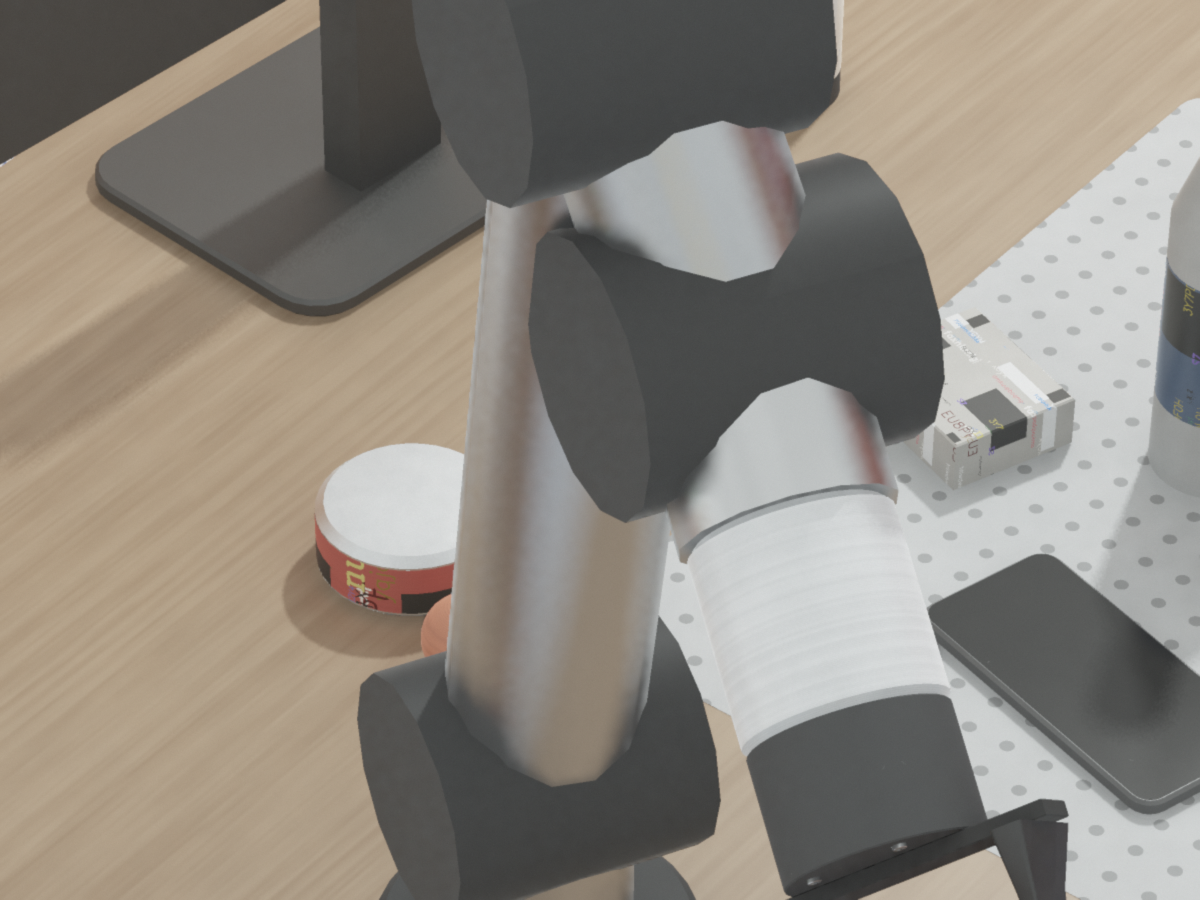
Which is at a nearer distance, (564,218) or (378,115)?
(564,218)

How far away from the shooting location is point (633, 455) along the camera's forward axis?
69.15 inches

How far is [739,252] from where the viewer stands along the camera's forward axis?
1.75 metres

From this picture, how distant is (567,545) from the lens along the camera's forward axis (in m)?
1.90

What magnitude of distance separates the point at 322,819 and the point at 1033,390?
1.332 feet

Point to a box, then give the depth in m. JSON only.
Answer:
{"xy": [990, 405], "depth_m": 2.382}

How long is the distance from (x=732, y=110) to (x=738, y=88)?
0.034 feet

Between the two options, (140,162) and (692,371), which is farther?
(140,162)

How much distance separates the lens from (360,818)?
221.0 cm

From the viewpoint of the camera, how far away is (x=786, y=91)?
173.7cm

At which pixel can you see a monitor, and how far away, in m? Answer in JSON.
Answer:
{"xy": [261, 147], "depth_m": 2.559}

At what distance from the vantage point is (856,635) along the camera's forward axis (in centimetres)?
173.1

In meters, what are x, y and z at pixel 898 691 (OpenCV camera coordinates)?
(0.098, 0.080, 1.730)

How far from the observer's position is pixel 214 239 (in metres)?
2.50

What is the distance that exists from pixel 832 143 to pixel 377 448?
353 millimetres

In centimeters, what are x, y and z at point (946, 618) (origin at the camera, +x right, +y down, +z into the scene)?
(15.2, 7.4, 229.7)

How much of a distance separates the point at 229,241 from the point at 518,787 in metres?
0.57

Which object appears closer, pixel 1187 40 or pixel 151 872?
pixel 151 872

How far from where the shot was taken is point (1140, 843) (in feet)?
7.22
